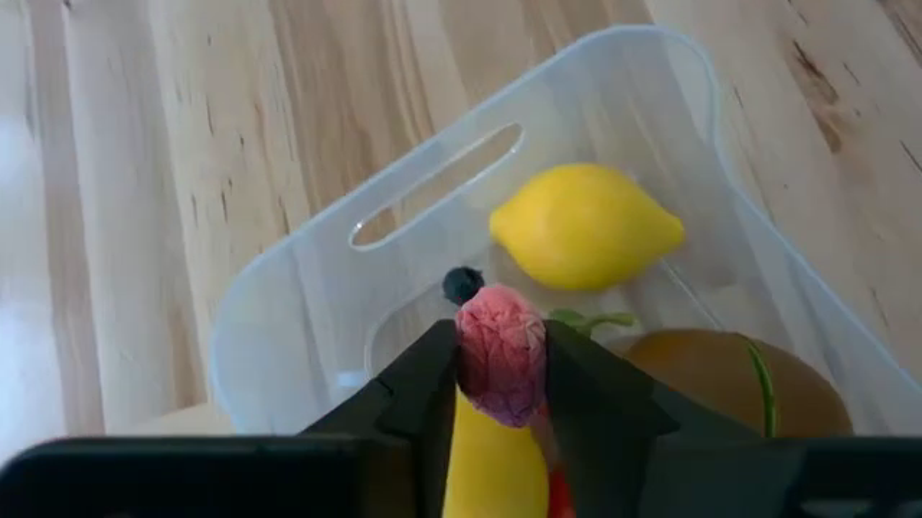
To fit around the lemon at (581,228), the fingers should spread 44 mm.
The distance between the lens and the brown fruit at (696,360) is 126 mm.
